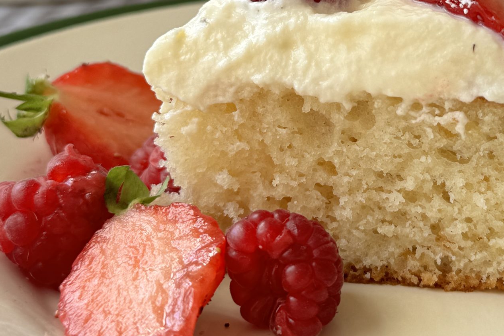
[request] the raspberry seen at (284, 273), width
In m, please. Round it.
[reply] The raspberry seen at (284, 273): about 0.02 metres.
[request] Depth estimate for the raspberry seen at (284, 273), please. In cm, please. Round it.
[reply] It's about 23 centimetres away.
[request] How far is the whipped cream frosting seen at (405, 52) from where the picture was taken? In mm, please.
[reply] About 247 millimetres.
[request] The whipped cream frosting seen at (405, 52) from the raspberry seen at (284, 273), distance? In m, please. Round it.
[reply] I'd say 0.04 metres.
